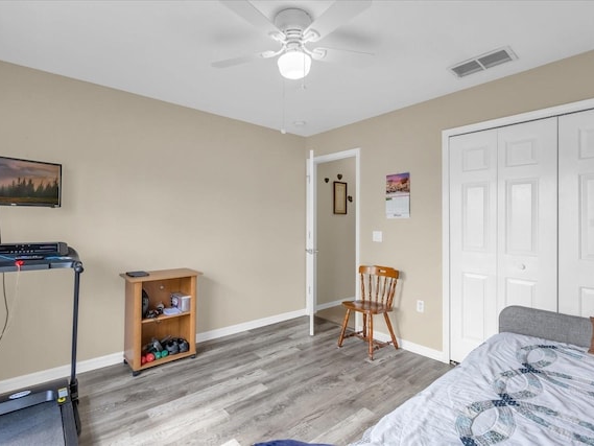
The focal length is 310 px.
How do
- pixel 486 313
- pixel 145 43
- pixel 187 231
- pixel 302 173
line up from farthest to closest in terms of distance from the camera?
pixel 302 173, pixel 187 231, pixel 486 313, pixel 145 43

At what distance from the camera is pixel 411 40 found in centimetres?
214

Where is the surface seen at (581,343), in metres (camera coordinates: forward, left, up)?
(1.82, -1.67, -0.70)

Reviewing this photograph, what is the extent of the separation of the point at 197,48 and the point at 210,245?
6.71 feet

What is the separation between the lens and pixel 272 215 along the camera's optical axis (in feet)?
13.6

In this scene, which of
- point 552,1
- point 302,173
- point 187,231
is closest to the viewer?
point 552,1

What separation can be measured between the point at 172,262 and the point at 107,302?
2.25 feet

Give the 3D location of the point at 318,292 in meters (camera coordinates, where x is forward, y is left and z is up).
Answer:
(4.78, -0.34, -1.08)

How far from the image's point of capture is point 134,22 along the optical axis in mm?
1959

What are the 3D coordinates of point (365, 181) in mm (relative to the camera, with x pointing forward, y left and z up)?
(3717, -825, 500)

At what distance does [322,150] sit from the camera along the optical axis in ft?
14.1

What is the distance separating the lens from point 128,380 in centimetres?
263

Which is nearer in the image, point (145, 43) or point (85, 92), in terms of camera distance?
point (145, 43)

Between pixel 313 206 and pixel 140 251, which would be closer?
pixel 140 251

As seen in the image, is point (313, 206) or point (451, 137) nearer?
point (451, 137)

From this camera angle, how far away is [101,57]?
2.38 m

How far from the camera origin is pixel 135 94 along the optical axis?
3.05m

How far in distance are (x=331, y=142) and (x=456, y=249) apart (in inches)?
82.1

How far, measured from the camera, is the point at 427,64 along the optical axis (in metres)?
2.46

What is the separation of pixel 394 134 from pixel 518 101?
115 centimetres

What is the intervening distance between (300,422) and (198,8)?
8.82 ft

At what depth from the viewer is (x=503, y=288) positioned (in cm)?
266

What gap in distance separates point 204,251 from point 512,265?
3001 mm
